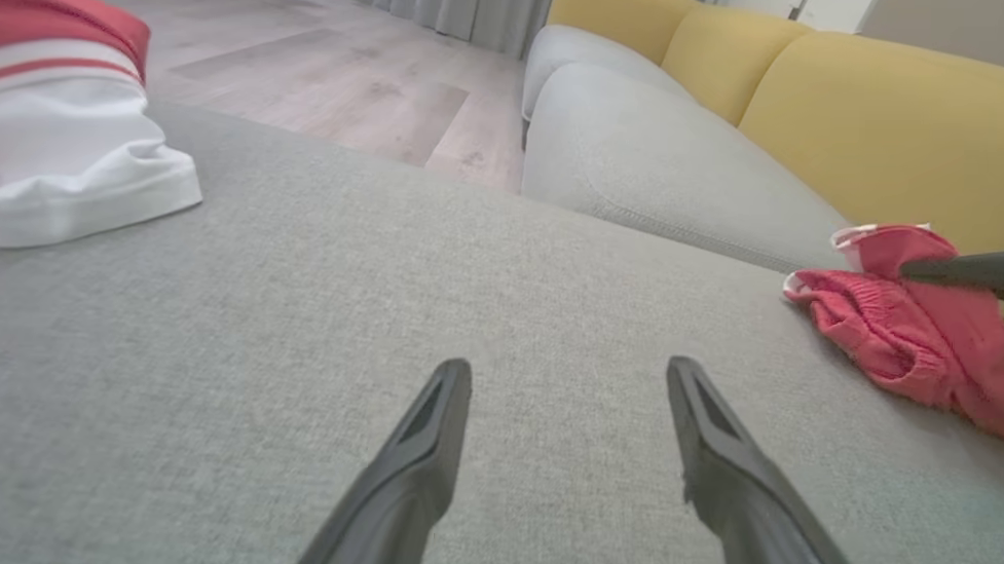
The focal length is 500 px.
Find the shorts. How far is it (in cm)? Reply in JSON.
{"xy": [935, 352], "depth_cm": 28.8}
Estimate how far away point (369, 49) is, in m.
2.207
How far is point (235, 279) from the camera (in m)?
0.208
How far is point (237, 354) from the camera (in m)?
0.179
